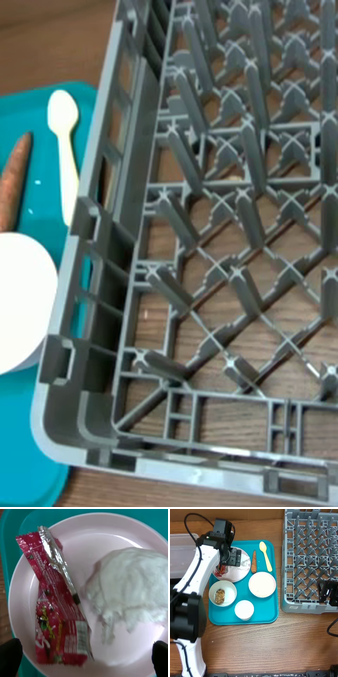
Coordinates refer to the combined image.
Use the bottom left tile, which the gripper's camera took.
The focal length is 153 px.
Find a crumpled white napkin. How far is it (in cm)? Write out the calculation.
Position in the image: (139, 592)
Endpoints: (135, 547), (150, 622)
Apparent size = √((150 − 135)² + (622 − 547)²) = 76 px
True size ≈ 7.3 cm
Depth = focal length × true size / apparent size = 153 × 7.3 / 76 = 14.7 cm
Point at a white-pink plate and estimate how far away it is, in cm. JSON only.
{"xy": [125, 531], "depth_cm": 15.6}
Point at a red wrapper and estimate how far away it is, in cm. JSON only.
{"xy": [54, 616], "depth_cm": 15.8}
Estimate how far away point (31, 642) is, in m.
0.166
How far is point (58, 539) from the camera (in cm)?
16.2
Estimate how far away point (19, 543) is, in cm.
13.3
